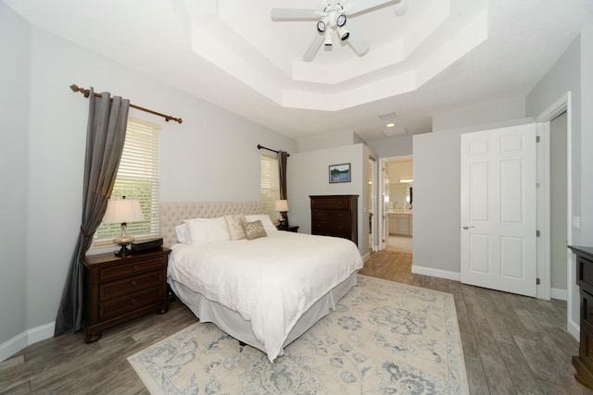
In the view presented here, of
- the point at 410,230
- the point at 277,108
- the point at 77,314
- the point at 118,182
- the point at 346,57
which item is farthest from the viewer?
the point at 410,230

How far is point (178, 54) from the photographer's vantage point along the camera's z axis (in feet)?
8.00

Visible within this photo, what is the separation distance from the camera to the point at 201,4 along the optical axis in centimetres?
210

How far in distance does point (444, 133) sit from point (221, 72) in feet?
12.4

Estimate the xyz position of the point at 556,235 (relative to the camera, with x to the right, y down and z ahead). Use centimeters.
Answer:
(359, 52, 293)

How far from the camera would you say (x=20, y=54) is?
6.49 ft

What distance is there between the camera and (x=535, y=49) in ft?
7.58

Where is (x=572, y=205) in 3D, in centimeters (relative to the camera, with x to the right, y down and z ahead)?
(282, 9, 217)

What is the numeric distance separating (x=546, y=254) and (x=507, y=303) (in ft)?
3.07

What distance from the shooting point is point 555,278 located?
2.93 metres

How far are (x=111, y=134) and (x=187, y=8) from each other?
5.20 ft

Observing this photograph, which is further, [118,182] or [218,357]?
[118,182]

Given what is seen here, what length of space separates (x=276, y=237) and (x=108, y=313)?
2072 mm

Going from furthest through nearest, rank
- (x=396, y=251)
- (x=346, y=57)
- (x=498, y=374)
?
(x=396, y=251), (x=346, y=57), (x=498, y=374)

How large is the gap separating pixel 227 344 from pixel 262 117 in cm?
370

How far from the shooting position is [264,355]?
6.10 feet

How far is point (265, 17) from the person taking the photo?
8.04ft

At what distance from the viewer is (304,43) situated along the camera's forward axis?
2885 millimetres

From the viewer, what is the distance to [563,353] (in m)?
1.86

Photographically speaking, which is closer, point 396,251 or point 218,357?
point 218,357

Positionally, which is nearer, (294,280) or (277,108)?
(294,280)

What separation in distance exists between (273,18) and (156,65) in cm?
169

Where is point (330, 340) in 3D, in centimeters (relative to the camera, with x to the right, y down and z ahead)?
(33, 139, 206)
